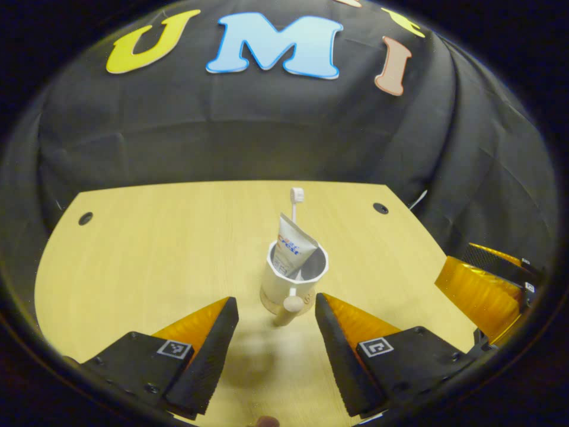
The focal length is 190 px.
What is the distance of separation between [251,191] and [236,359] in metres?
0.408

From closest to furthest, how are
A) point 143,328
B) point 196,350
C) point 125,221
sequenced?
1. point 196,350
2. point 143,328
3. point 125,221

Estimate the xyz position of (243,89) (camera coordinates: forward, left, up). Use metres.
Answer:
(0.386, 0.098, 0.369)

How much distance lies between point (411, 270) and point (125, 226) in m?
0.640

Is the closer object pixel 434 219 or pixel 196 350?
pixel 196 350

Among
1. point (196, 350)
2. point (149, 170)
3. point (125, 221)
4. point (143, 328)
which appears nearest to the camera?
point (196, 350)

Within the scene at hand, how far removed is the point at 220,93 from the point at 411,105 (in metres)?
0.594

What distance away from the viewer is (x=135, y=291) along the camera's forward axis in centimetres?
21.8

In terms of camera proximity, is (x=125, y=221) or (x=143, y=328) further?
(x=125, y=221)

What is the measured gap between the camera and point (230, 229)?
363 mm

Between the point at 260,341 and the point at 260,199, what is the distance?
0.341 m

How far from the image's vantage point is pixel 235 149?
0.503m

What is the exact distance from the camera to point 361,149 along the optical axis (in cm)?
57.6

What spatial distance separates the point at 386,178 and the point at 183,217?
66.6 centimetres

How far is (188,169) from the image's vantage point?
51.2cm

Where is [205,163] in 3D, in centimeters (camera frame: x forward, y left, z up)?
(51.2, 23.2, 17.1)

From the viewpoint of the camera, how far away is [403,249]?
14.94 inches

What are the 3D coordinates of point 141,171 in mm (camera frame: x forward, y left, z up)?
(467, 452, 159)

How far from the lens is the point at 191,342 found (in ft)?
0.211

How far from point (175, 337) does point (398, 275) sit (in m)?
0.394

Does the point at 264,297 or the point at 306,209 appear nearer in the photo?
the point at 264,297

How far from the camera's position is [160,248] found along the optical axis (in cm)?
29.8

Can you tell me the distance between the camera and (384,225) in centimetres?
43.5
